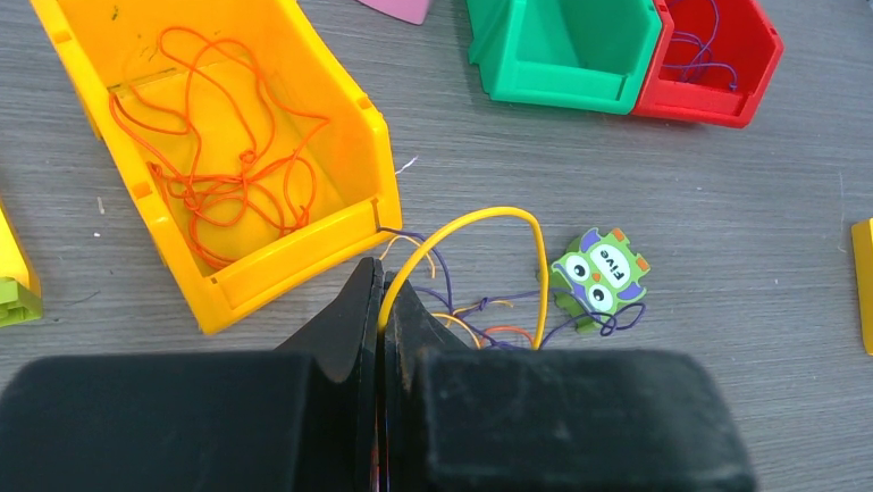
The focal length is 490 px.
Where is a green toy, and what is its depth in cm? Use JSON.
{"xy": [598, 270], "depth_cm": 32.0}
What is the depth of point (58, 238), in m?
0.259
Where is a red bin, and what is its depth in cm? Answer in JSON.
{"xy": [719, 51], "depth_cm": 44.1}
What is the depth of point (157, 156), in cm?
27.7
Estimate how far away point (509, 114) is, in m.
0.385
